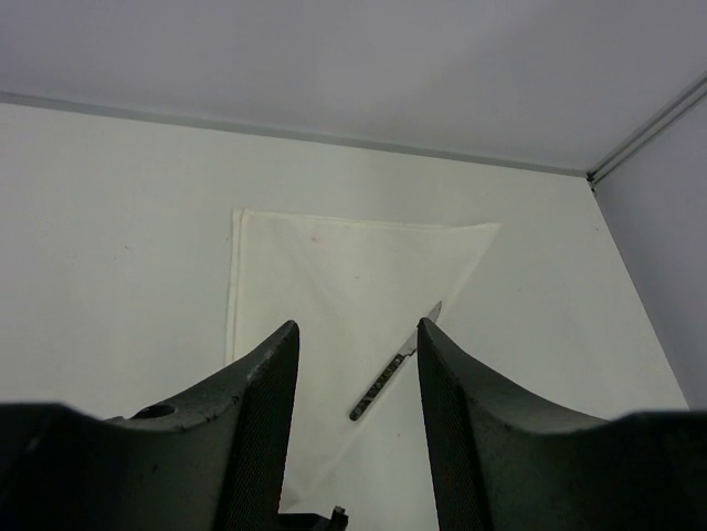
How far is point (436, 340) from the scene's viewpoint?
121 millimetres

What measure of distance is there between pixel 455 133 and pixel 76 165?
63.6 cm

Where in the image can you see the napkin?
[331, 278]

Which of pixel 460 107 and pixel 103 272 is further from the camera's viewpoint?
pixel 460 107

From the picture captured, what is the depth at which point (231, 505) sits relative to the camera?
2.75 inches

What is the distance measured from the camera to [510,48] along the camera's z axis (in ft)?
2.217

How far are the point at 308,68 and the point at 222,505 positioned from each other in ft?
2.241

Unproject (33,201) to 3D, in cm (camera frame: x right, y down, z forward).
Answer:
(-42.5, -8.6, 55.8)

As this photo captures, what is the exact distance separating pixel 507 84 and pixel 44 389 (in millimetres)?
798

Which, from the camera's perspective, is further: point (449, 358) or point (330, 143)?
point (330, 143)

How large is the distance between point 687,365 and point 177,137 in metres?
0.996

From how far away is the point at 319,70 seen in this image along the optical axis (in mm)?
663

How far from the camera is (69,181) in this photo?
586 millimetres

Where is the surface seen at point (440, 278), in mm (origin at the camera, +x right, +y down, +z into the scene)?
(132, 17, 711)

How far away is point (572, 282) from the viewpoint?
31.77 inches

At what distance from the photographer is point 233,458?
70mm

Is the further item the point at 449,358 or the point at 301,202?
the point at 301,202

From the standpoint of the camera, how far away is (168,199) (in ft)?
2.040
